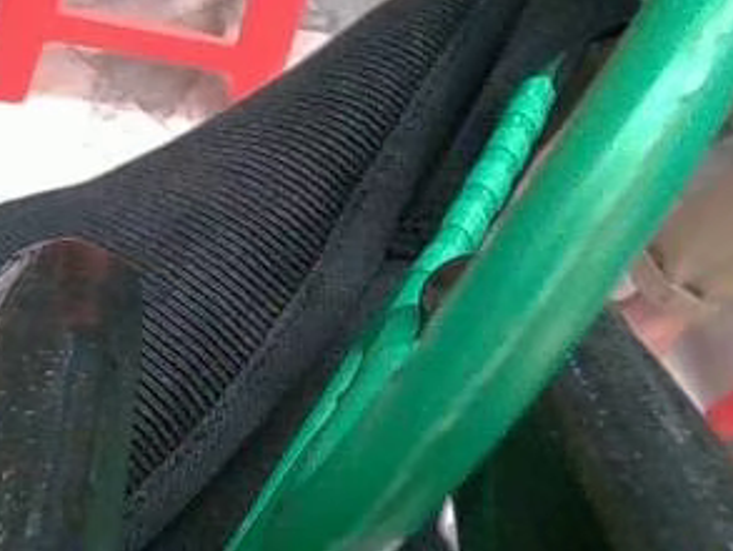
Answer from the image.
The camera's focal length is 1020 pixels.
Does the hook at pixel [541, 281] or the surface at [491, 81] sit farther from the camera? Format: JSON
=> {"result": "surface at [491, 81]"}
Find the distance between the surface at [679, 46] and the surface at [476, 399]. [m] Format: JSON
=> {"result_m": 0.025}
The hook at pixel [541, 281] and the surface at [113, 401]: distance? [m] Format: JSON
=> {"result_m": 0.031}
